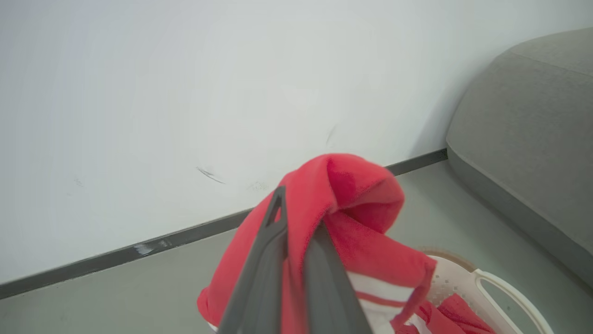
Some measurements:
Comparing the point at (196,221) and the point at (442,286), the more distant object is the point at (196,221).
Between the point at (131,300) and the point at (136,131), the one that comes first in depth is the point at (136,131).
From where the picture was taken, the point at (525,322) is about 34.5 centimeters away.
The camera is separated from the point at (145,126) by 34.2 centimeters.
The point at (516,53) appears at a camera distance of 38.2 centimeters.
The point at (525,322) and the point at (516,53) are 46.0 centimeters apart.
